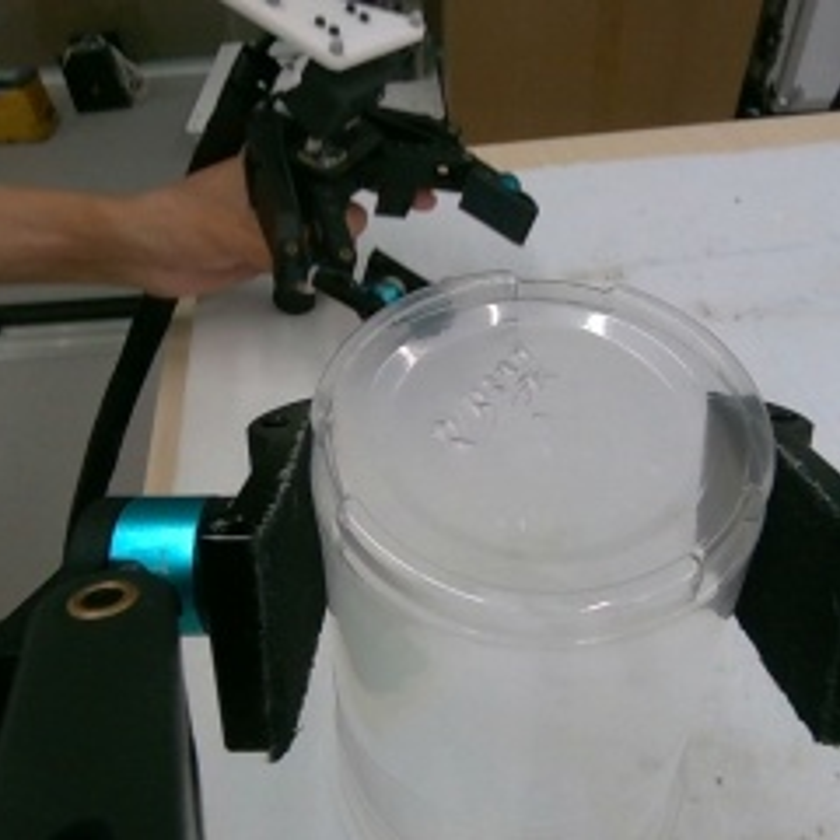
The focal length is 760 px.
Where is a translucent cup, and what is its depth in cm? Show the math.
Position in the image: (540, 456)
Edges: (327, 558), (743, 558)
Apparent size = 743 - 327 = 416 px
True size ≈ 4.4 cm
Depth = focal length × true size / apparent size = 760 × 4.4 / 416 = 8.0 cm
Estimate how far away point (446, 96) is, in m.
1.856
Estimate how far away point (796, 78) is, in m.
1.848
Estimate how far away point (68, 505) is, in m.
1.155
